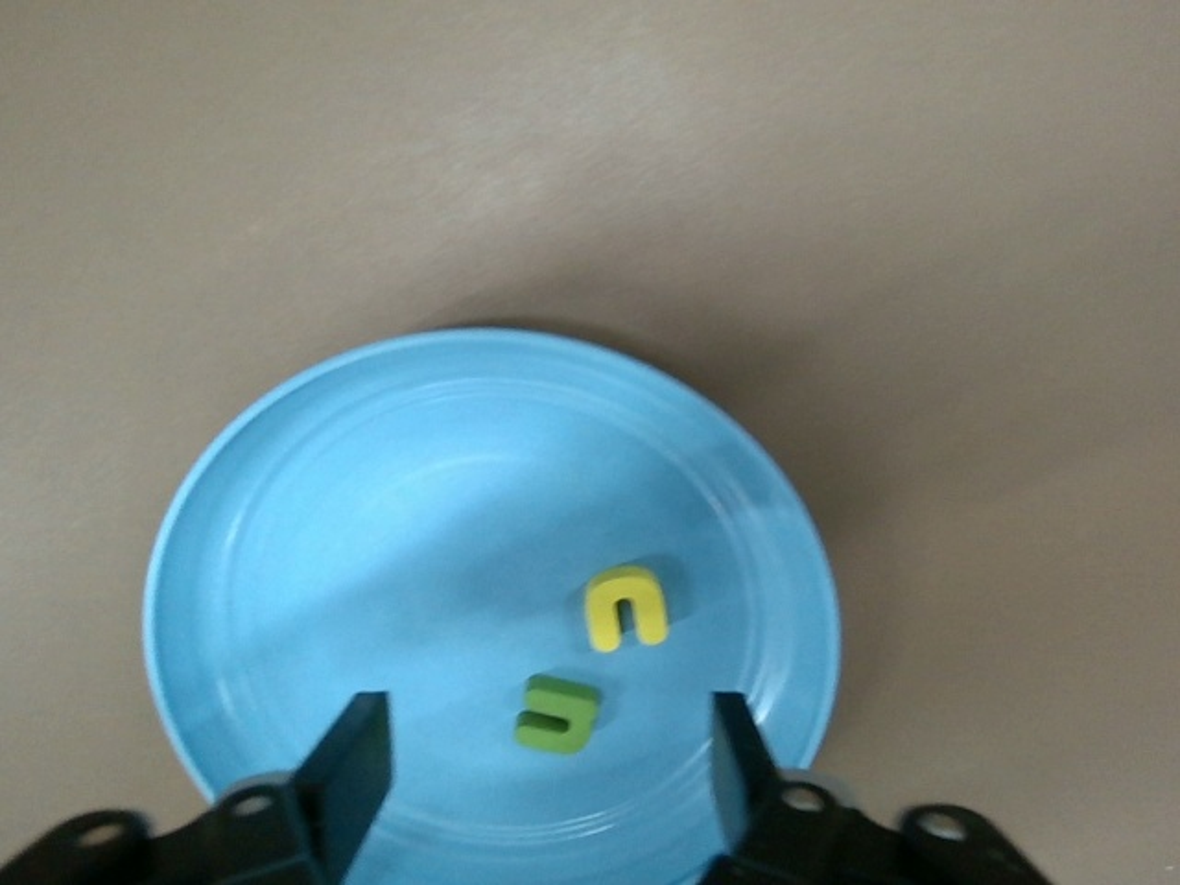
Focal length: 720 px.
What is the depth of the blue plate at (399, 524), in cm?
20.0
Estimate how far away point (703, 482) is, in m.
0.203
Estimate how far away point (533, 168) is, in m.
0.188
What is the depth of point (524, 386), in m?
0.195
